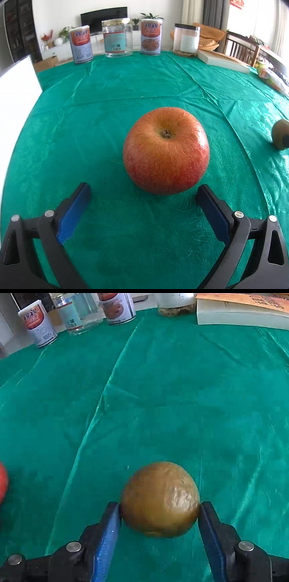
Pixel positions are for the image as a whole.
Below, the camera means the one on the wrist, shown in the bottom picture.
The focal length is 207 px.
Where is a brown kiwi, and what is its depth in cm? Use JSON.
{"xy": [161, 499], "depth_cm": 11.2}
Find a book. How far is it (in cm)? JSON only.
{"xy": [253, 312], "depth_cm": 26.4}
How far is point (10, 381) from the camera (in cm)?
39.0
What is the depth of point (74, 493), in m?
0.191
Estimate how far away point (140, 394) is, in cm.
24.6
